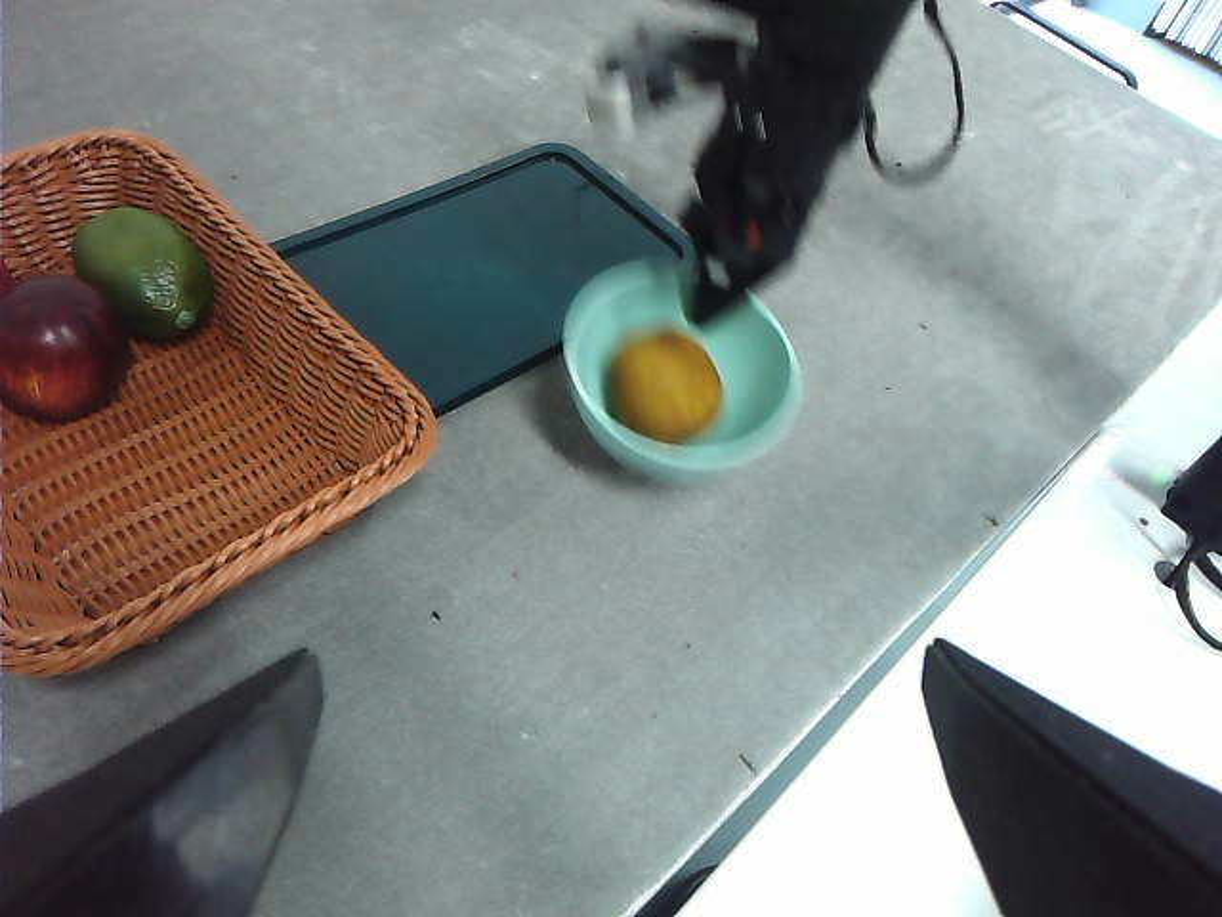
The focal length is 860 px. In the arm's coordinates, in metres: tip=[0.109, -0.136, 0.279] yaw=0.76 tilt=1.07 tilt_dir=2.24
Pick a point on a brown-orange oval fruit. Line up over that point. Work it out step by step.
Brown-orange oval fruit: at (665, 384)
Going straight down, the gripper lands: below the image
Gap right in the image ~ 0.052 m
Gap up in the image ~ 0.269 m
Image right, in the arm's axes = (cos(yaw), sin(yaw)) = (cos(0.76), sin(0.76)) = (0.725, 0.689)
Image up, in the arm's axes = (-sin(yaw), cos(yaw)) = (-0.689, 0.725)
Move = gap right * image right + gap up * image up = 0.052 * (0.725, 0.689) + 0.269 * (-0.689, 0.725) = (-0.148, 0.231) m
New position = tip + move = (0.109, -0.136) + (-0.148, 0.231) = (-0.039, 0.095) m
Length of the move = sqrt((-0.148)**2 + 0.231**2) = 0.274 m
Lined up to begin with (within 0.02 m)? 0.274 >= 0.02, so no
